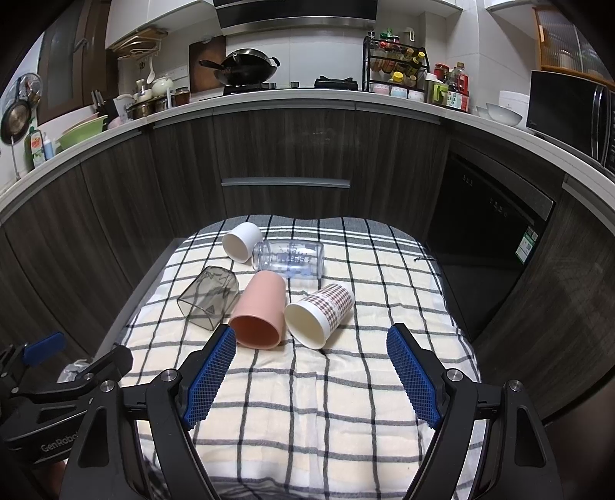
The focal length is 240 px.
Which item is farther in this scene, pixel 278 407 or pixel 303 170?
pixel 303 170

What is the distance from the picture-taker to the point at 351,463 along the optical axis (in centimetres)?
19.5

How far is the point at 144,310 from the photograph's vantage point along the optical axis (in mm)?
358

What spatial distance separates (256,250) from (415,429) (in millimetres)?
375

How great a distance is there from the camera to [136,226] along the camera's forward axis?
0.889 metres

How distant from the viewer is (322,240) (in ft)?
1.737

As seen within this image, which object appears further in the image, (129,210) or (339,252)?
(129,210)

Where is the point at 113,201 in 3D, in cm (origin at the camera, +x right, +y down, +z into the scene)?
(-83.3, -26.4, 71.1)

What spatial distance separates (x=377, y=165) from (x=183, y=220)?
3.385 feet

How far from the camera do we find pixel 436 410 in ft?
0.200

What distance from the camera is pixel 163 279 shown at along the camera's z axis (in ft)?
1.398

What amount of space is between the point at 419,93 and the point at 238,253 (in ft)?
3.820

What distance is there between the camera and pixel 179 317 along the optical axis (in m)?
0.355

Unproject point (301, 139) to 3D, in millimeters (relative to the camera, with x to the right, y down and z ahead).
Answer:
(-37, -507, 865)

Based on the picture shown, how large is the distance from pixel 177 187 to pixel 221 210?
0.274m

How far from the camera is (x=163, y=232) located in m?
1.119

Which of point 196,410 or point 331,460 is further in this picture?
point 331,460

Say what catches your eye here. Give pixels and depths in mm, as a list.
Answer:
- pink cup (258, 308): 295 mm
